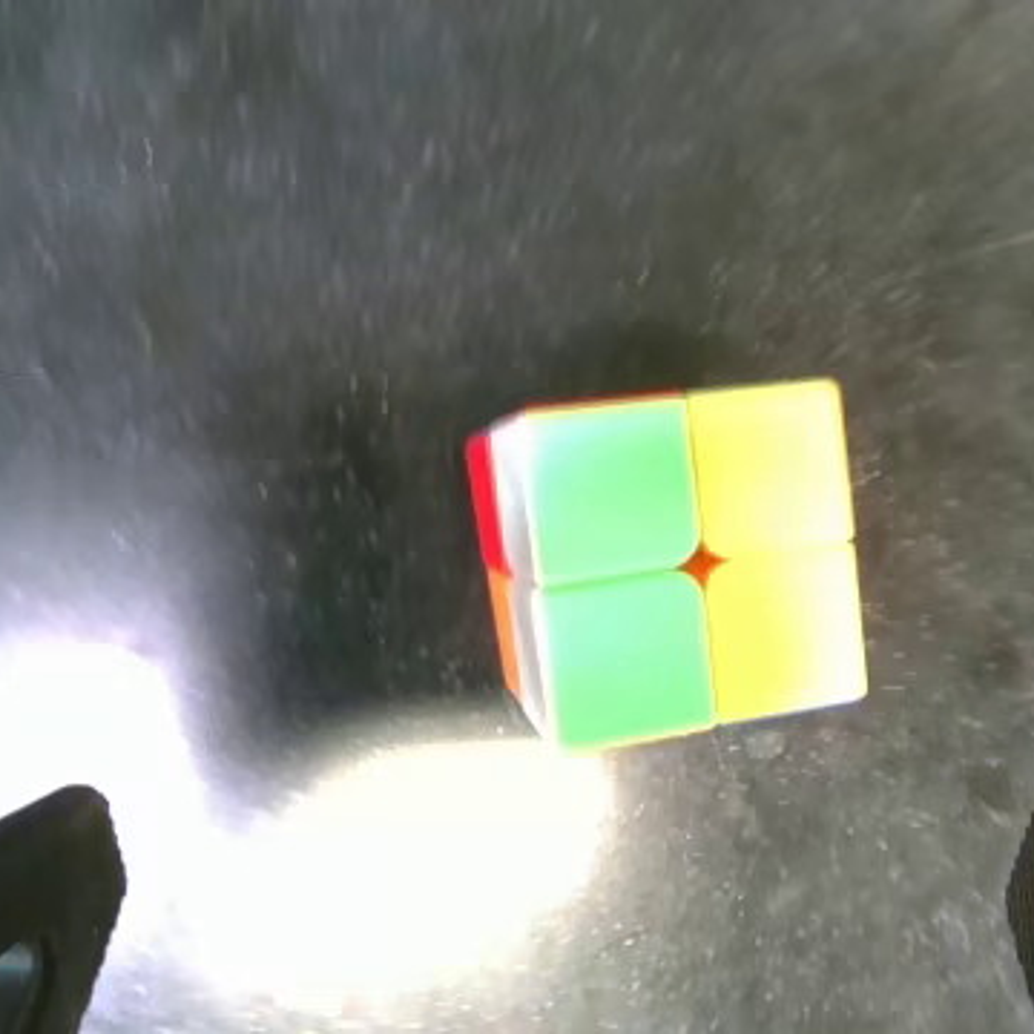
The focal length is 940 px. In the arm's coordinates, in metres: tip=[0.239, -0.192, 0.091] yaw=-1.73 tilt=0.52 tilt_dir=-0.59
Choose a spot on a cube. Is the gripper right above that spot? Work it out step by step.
Cube: at (676, 564)
Where the gripper would land: (469, 666)
Offset right in the image ≈ 0.024 m
Offset up in the image ≈ 0.024 m
Image right, in the arm's axes = (cos(yaw), sin(yaw)) = (cos(-1.73), sin(-1.73)) = (-0.159, -0.987)
Image up, in the arm's axes = (-sin(yaw), cos(yaw)) = (0.987, -0.159)
Move = offset right · image right + offset up · image up = 0.024 · (-0.159, -0.987) + 0.024 · (0.987, -0.159) = (0.020, -0.028) m
Goal = tip + move = (0.239, -0.192) + (0.020, -0.028) = (0.259, -0.220) m
Distance to move = √(0.020² + (-0.028)²) = 0.034 m
Lined up (within 0.02 m)? 0.034 ≥ 0.02, so no
